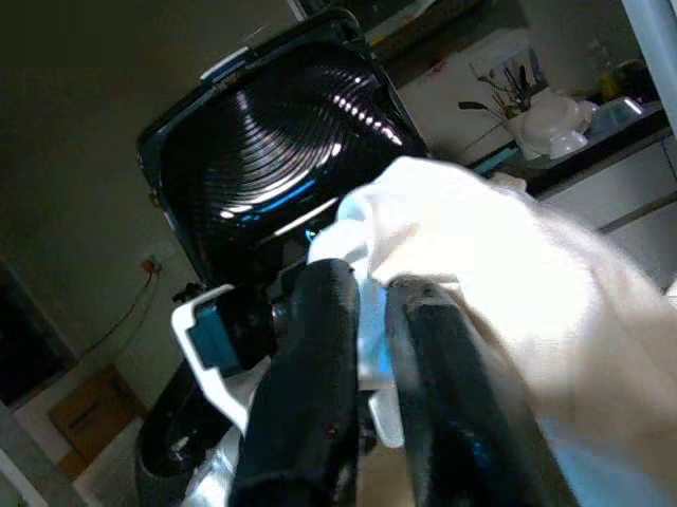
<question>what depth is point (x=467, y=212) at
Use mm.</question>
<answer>106 mm</answer>
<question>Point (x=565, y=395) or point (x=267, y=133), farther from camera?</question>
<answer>point (x=267, y=133)</answer>
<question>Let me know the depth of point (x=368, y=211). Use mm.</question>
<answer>109 mm</answer>
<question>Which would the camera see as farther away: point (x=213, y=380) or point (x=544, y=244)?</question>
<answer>point (x=213, y=380)</answer>
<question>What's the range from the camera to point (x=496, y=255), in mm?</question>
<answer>99 mm</answer>
